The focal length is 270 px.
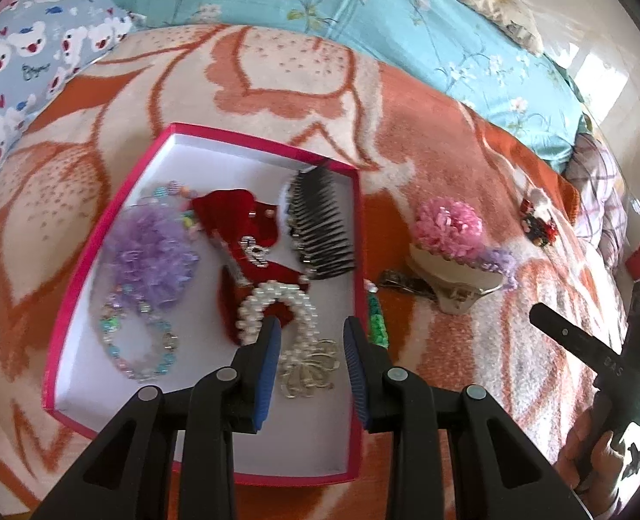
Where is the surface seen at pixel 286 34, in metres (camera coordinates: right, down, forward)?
(-0.053, -0.389, 0.338)

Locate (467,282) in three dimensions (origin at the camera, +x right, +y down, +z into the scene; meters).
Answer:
(0.140, 0.021, 0.226)

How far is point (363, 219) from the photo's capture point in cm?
23.5

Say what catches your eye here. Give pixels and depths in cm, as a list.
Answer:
- box [359, 248]: 22.3 cm

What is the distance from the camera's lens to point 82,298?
13.5 cm

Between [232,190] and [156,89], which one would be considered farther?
[156,89]

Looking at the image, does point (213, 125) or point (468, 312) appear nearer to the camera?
point (468, 312)

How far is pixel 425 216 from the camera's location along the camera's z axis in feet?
0.891

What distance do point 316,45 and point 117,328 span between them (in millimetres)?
485

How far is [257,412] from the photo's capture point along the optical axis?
6.7cm

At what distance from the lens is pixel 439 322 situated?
0.232 meters

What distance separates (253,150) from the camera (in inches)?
10.09

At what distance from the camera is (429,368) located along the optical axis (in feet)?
0.665

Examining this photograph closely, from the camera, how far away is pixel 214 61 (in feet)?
1.033

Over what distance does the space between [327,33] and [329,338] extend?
50.8cm

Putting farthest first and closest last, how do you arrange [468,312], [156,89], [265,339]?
[156,89]
[468,312]
[265,339]

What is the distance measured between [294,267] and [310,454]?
0.480ft

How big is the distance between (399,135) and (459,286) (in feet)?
0.897
